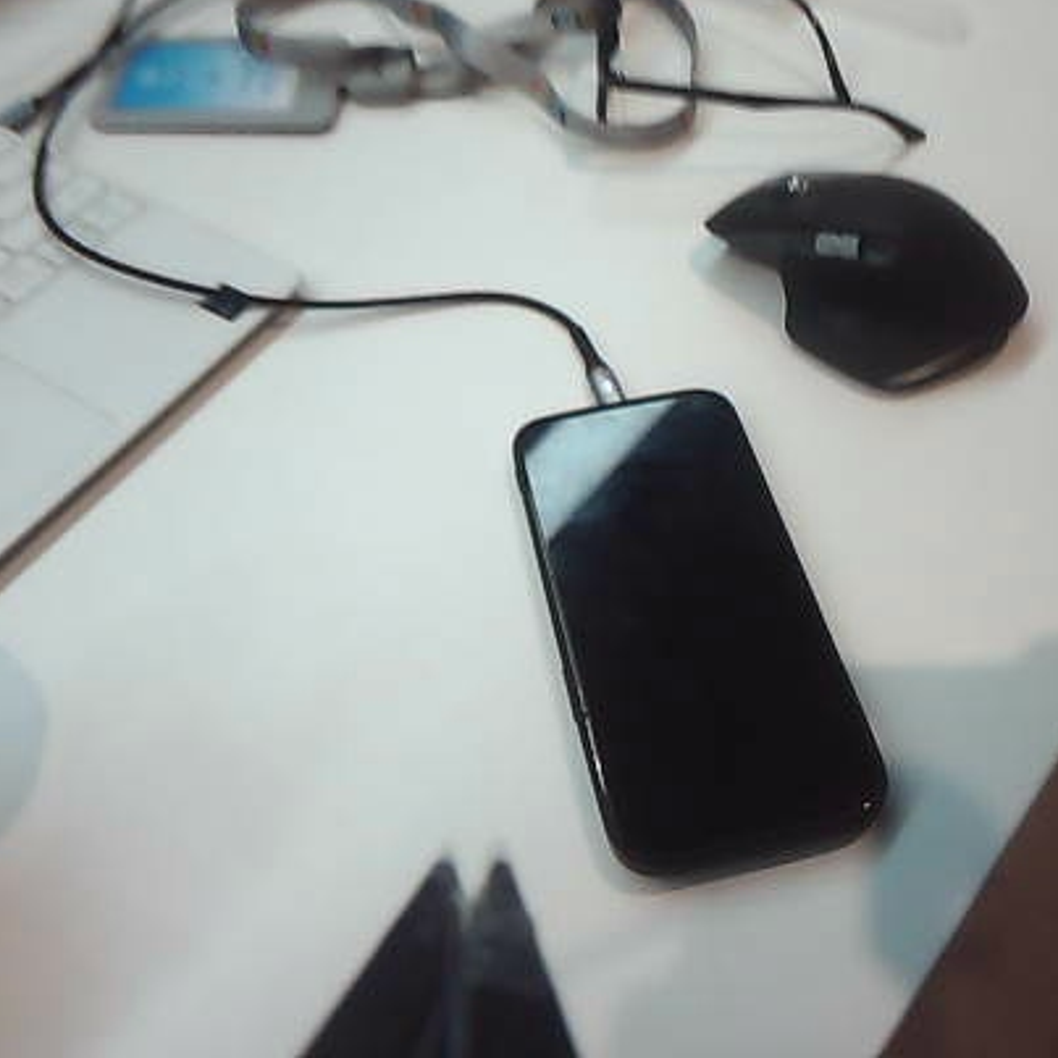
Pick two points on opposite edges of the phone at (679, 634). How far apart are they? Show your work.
True size ≈ 8.2 cm
Endpoints: (563, 665), (815, 599)
Apparent size = √((815 − 563)² + (665 − 599)²) = 260 px
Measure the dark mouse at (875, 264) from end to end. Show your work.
True size ≈ 9.6 cm
Endpoints: (806, 174), (955, 370)
Apparent size = √((955 − 806)² + (370 − 174)²) = 246 px
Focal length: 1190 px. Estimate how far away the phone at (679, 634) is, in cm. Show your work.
Depth = focal length × true size / apparent size = 1190 × 8.2 / 260 = 37.5 cm
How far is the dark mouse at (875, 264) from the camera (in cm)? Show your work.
Depth = focal length × true size / apparent size = 1190 × 9.6 / 246 = 46.4 cm
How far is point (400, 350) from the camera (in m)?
0.457
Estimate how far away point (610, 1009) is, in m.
0.311
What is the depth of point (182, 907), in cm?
33.0
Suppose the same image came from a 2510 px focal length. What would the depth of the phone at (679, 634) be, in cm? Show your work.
Depth = focal length × true size / apparent size = 2510 × 8.2 / 260 = 79.2 cm
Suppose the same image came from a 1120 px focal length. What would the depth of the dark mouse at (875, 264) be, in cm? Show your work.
Depth = focal length × true size / apparent size = 1120 × 9.6 / 246 = 43.7 cm
